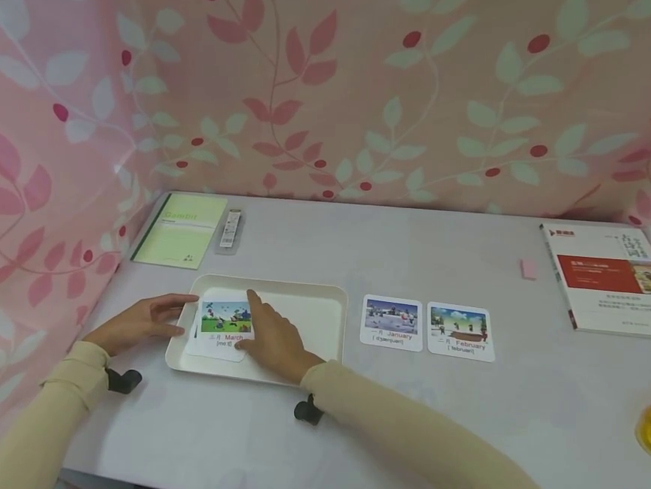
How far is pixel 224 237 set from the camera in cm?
69.1

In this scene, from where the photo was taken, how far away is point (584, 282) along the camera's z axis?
2.117 ft

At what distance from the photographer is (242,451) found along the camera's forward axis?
0.464m

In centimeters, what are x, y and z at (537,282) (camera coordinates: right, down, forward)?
(36.8, 7.5, 65.1)

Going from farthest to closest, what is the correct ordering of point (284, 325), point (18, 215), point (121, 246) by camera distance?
1. point (121, 246)
2. point (284, 325)
3. point (18, 215)

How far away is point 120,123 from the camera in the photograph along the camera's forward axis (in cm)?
52.0

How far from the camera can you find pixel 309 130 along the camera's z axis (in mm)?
610

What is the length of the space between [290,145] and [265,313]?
0.338m

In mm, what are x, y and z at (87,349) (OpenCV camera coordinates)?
(-315, 153, 433)

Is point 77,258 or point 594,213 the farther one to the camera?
point 594,213

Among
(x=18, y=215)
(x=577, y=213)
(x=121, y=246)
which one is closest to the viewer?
(x=18, y=215)

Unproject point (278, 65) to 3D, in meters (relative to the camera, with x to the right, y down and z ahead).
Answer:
(-0.072, -0.302, 0.536)

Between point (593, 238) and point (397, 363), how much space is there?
0.466 m

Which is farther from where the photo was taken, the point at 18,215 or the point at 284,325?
the point at 284,325

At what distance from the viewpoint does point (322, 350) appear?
55.9 centimetres

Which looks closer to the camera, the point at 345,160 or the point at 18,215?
the point at 18,215

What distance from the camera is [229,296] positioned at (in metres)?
0.578

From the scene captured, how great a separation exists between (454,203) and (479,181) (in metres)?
0.071

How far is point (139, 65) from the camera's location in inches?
21.33

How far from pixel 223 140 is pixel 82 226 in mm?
309

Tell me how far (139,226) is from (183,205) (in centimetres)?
10.6

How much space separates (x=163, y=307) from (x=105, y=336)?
0.109m

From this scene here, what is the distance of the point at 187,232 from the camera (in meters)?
0.711
